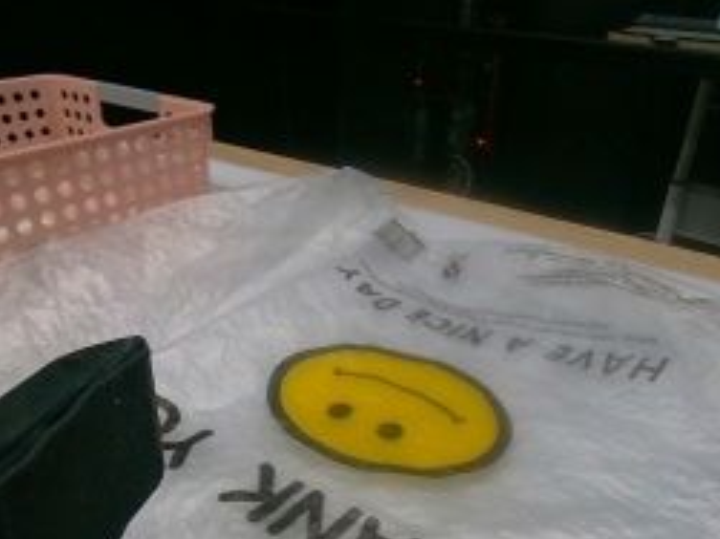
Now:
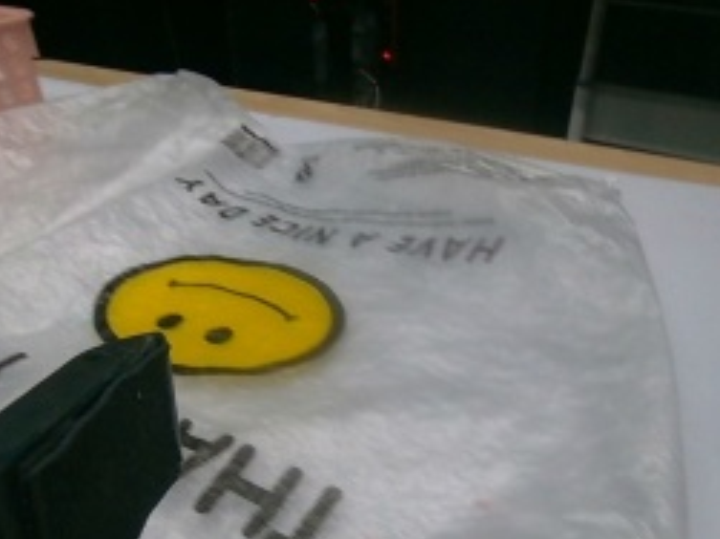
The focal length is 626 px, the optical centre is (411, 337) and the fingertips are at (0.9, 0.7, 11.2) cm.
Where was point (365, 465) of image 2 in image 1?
out of view
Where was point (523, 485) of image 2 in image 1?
out of view
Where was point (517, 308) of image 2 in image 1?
[689, 433]
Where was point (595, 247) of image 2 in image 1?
out of view
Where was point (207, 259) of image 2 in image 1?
[368, 349]
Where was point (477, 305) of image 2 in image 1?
[644, 425]
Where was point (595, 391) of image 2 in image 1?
out of view
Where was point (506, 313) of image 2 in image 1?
[677, 438]
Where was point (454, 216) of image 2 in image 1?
[614, 330]
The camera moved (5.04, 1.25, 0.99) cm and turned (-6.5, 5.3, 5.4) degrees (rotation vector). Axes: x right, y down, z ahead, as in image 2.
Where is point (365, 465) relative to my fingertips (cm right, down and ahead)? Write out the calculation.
Same point in image 1: out of view, so can't triangulate
Estimated depth: about 21.1 cm
Right of the camera = (x - centre x) * depth / focal length = (365 - 411) * 21.1 / 626 = -1.6 cm
Down from the camera = (y - centre y) * depth / focal length = (465 - 337) * 21.1 / 626 = 4.3 cm
From the fingertips = (right, down, depth) - fingertips = (-1.6, 4.3, 21.1) - (0.9, 0.7, 11.2) = (-2.5, 3.6, 9.9) cm
Would closing now pinch that exact spot? no
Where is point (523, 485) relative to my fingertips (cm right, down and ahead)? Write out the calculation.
Same point in image 1: out of view, so can't triangulate
Estimated depth: about 19.9 cm
Right of the camera = (x - centre x) * depth / focal length = (523 - 411) * 19.9 / 626 = 3.6 cm
Down from the camera = (y - centre y) * depth / focal length = (485 - 337) * 19.9 / 626 = 4.7 cm
From the fingertips = (right, down, depth) - fingertips = (3.6, 4.7, 19.9) - (0.9, 0.7, 11.2) = (2.7, 4.0, 8.7) cm
Would closing now pinch that exact spot? no
